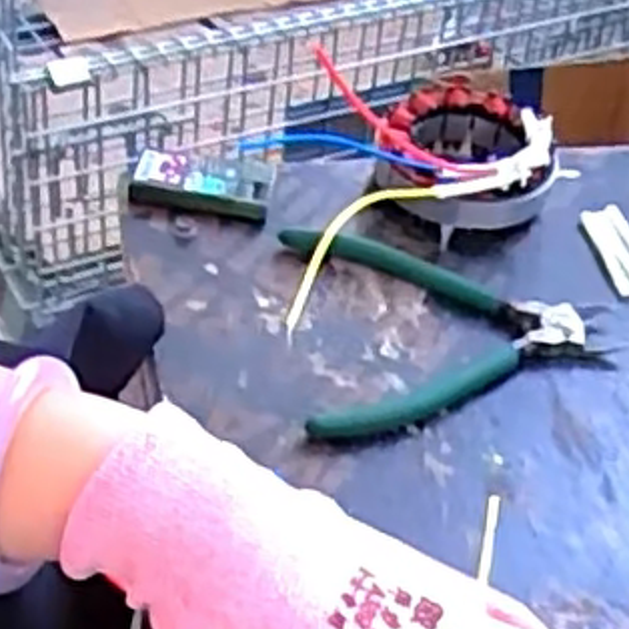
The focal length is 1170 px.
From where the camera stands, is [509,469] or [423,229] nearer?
[509,469]

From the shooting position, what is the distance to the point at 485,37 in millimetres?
1269

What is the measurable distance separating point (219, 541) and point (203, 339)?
0.20 metres

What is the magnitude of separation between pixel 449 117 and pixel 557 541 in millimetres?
240

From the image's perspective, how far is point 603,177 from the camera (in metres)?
0.61

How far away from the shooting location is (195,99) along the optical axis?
43.20 inches

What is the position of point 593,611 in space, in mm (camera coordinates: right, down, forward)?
(98, 105, 421)

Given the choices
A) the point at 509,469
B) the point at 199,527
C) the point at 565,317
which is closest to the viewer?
the point at 199,527

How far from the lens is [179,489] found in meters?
0.31

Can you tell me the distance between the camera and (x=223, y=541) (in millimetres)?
303

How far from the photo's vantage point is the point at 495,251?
562 millimetres

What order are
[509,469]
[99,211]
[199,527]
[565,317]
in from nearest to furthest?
[199,527] < [509,469] < [565,317] < [99,211]

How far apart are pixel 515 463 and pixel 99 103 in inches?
26.75

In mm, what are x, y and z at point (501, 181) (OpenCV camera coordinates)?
(84, -60, 537)

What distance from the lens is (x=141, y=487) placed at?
1.007 ft

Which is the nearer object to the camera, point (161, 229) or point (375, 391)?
point (375, 391)

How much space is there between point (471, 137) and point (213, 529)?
0.35 meters

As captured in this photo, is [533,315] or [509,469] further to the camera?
[533,315]

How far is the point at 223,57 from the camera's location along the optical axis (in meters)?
1.10

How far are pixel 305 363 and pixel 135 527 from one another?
198 mm

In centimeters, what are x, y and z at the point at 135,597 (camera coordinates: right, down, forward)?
(-4.7, 7.4, 30.4)

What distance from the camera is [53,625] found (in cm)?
41.0
